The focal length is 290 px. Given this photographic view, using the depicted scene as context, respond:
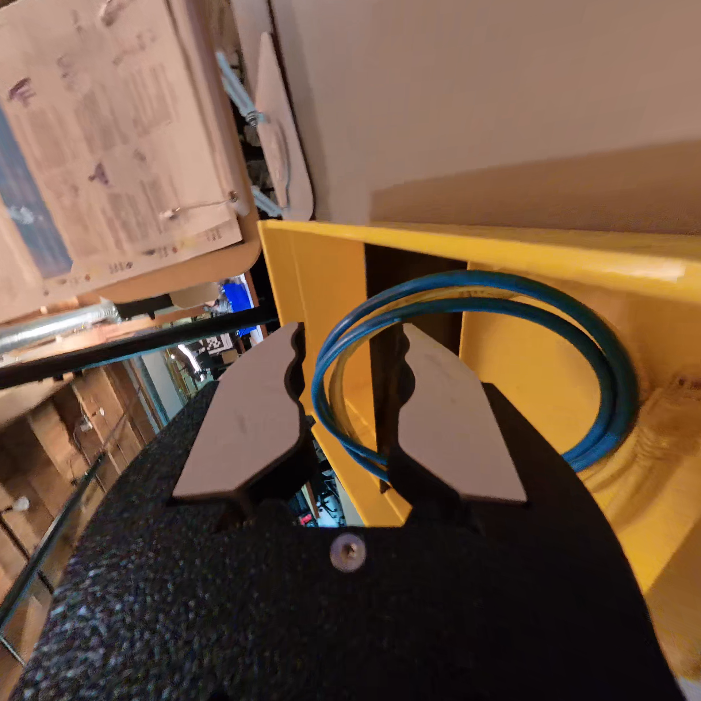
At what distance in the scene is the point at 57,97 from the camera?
0.319 metres

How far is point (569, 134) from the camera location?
4.92 inches

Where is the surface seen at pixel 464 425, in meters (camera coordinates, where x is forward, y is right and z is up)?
(0.077, 0.030, -0.020)

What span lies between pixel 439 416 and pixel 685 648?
115 mm

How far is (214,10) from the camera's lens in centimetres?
228.6

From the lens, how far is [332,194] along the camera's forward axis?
0.339 meters

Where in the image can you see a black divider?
(379, 341)

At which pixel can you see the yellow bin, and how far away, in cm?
(569, 258), 4.7 cm

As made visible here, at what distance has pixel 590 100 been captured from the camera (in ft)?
0.378

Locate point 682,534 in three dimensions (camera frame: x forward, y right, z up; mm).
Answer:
(126, 142, -79)

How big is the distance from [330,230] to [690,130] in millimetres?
124

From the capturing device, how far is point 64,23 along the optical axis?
0.994ft

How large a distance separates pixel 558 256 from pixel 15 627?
15.325 ft

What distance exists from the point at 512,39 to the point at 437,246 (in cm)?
14.2

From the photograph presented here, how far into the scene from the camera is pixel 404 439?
0.073 metres

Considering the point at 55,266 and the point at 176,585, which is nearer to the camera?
the point at 176,585

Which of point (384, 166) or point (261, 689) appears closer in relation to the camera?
point (261, 689)

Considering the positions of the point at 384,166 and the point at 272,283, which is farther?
the point at 272,283

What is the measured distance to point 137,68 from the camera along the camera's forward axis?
30.6 centimetres

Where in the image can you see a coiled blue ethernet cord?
(493, 288)
